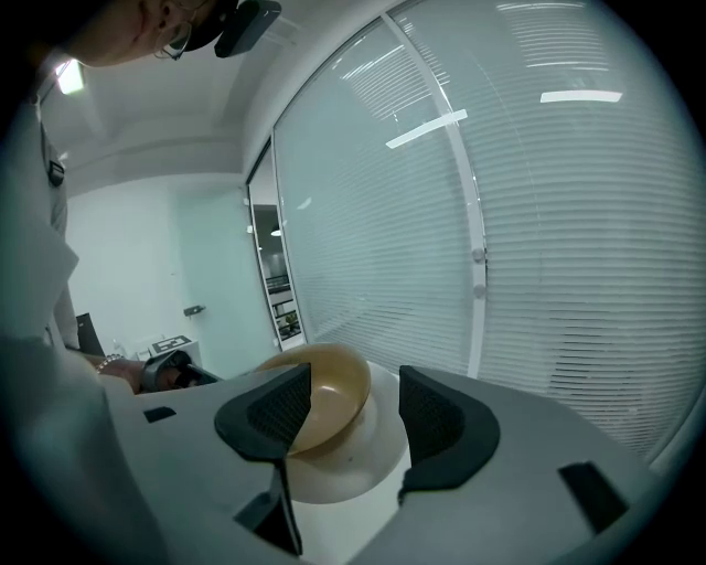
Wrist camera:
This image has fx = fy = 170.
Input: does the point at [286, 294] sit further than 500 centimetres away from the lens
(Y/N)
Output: N
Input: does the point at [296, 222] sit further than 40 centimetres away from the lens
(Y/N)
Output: Y
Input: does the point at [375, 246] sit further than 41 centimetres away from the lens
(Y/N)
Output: Y
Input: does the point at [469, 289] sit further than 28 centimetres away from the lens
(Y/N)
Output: Y
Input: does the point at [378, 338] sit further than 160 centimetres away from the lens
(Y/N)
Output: N
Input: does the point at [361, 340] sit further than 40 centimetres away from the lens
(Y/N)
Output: Y
